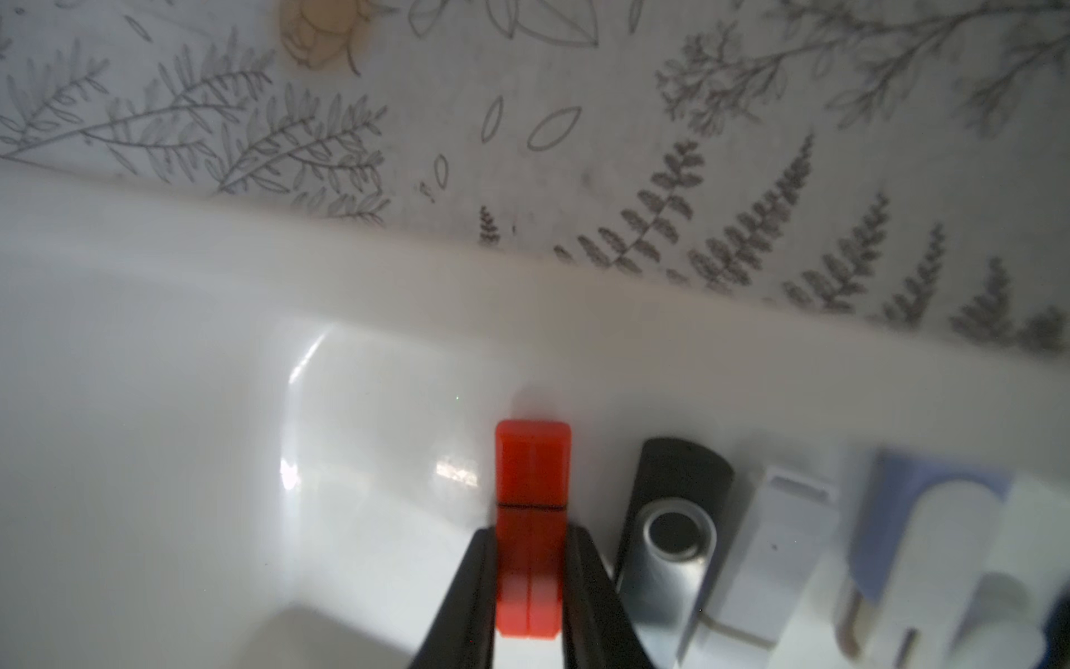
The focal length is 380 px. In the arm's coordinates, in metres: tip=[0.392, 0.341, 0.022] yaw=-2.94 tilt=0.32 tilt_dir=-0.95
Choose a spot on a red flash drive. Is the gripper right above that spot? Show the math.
Red flash drive: at (533, 447)
Going straight down, the gripper lands at: (532, 548)
Gap right in the picture ≈ 0.001 m
Gap up in the picture ≈ 0.028 m
Picture right, in the arm's axes = (cos(yaw), sin(yaw)) = (cos(-2.94), sin(-2.94)) = (-0.980, -0.200)
Picture up, in the arm's axes = (-sin(yaw), cos(yaw)) = (0.200, -0.980)
Move = gap right × picture right + gap up × picture up = 0.001 × (-0.980, -0.200) + 0.028 × (0.200, -0.980) = (0.005, -0.028) m
Goal = tip + move = (0.392, 0.341) + (0.005, -0.028) = (0.397, 0.313) m
Length of the move = √(0.005² + (-0.028)²) = 0.028 m
Lined up (within 0.02 m)? 0.028 ≥ 0.02, so no
